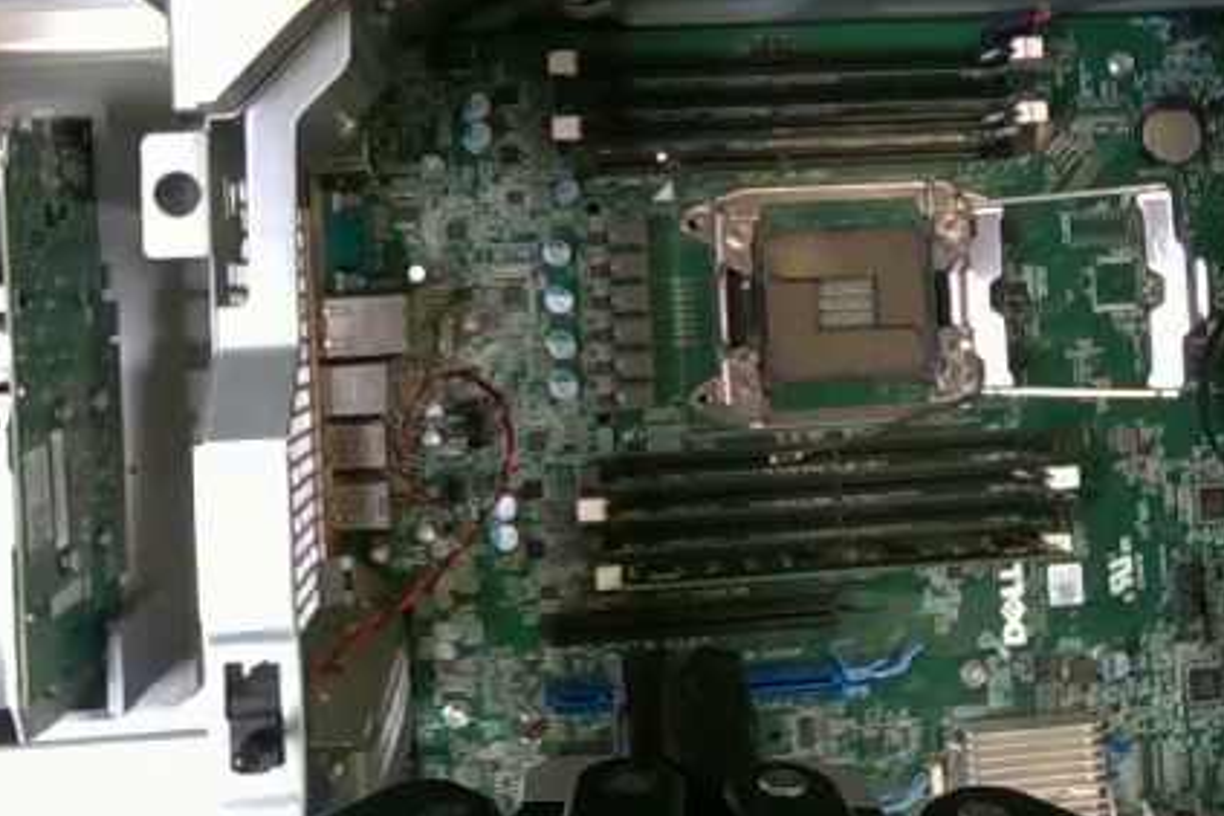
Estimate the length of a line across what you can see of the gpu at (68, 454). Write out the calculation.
True size ≈ 16.2 cm
Edge pixels: (54, 120), (79, 710)
Apparent size = √((79 - 54)² + (710 - 120)²) = 591 px
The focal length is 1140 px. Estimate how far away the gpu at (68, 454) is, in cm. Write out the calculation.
Depth = focal length · true size / apparent size = 1140 · 16.2 / 591 = 31.2 cm
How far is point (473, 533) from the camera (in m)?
0.351
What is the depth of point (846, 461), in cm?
36.0
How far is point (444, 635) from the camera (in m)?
0.353
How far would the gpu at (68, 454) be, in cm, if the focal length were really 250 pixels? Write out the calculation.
Depth = focal length · true size / apparent size = 250 · 16.2 / 591 = 6.9 cm
